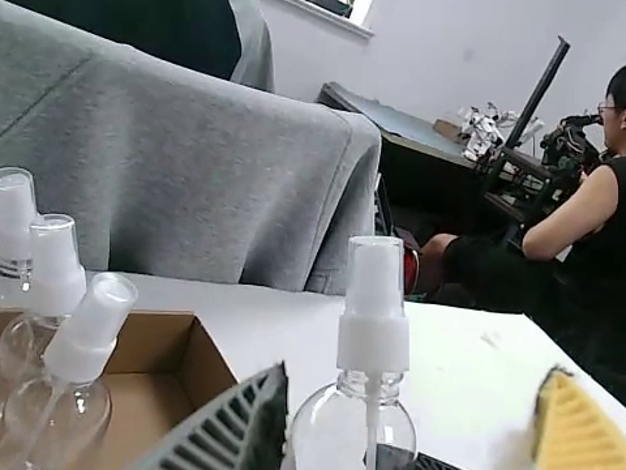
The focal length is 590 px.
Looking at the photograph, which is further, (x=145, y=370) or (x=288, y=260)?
(x=288, y=260)

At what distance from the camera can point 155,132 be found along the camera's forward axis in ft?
1.667

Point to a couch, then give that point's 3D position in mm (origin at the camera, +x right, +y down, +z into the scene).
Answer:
(180, 161), at (-118, -65, 533)

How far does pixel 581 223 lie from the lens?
4.606 ft

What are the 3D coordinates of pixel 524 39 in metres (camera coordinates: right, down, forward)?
(1.041, -0.956, 2.895)

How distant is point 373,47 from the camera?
2745mm

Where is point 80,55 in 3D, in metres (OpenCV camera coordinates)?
(-0.170, -0.131, 0.444)

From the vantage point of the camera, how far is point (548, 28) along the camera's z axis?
2.889 meters

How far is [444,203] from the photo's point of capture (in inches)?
86.58

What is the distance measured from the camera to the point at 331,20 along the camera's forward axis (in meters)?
2.617

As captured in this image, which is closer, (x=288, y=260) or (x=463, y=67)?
(x=288, y=260)

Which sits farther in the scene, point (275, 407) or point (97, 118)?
point (97, 118)

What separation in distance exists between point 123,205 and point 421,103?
101.85 inches

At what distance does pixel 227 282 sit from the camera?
24.85 inches

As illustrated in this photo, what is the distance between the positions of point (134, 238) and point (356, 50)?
2.355 metres

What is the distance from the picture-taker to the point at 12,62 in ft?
1.427

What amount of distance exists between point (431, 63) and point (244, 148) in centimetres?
250.5

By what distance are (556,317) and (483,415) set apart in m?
1.034
